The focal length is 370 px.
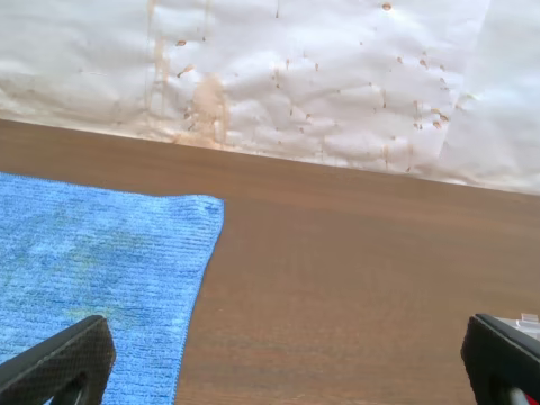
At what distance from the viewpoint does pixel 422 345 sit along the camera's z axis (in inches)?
12.29

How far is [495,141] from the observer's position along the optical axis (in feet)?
1.936

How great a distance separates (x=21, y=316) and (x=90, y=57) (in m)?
0.423

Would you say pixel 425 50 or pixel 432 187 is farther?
pixel 432 187

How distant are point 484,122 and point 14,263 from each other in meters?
0.652

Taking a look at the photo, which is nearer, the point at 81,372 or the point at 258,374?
the point at 81,372

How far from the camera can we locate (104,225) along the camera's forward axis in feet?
1.290

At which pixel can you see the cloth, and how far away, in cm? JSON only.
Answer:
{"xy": [51, 280], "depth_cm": 31.9}

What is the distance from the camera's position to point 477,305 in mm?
364

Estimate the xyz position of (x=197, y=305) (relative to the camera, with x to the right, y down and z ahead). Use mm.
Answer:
(-63, 90, 320)

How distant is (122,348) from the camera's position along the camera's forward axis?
0.892 feet

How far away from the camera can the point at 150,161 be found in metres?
0.543

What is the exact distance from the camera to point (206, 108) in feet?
1.929

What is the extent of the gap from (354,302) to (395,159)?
339 millimetres

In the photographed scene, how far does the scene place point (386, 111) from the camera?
0.576 m

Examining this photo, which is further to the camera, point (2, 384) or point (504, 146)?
point (504, 146)

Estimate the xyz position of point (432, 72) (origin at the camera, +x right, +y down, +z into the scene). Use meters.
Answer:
(0.248, -0.198, 0.547)

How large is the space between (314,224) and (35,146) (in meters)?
0.419
